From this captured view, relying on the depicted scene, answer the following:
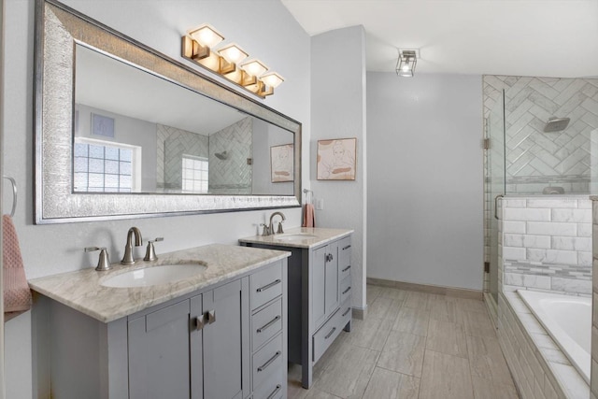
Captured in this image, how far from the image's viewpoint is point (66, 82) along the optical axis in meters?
1.13

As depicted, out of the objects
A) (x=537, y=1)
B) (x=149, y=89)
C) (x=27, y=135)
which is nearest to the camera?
(x=27, y=135)

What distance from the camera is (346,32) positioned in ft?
9.64

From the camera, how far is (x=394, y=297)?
134 inches

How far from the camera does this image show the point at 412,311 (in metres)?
3.02

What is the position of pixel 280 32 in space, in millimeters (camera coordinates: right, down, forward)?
(-162, -1485, 2605)

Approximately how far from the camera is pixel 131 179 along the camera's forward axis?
1.38m

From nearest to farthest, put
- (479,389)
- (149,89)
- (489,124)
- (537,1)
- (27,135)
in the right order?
(27,135)
(149,89)
(479,389)
(537,1)
(489,124)

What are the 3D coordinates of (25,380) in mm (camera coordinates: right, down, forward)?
(-951, 631, 1021)

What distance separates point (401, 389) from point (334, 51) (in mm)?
2949

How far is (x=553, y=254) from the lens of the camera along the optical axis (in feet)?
7.54

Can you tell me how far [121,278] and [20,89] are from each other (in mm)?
774

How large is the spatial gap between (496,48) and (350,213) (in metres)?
2.12

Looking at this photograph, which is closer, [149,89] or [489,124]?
[149,89]

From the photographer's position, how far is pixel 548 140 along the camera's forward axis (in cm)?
247

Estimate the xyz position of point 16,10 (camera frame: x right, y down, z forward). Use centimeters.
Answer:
(-97, -65, 101)

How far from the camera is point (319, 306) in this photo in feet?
6.61

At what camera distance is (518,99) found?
8.90 feet

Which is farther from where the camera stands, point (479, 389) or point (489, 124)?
point (489, 124)

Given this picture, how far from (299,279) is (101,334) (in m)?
1.23

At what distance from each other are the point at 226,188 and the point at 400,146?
8.26 ft

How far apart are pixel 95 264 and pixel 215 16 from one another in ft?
5.30

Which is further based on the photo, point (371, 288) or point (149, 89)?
point (371, 288)
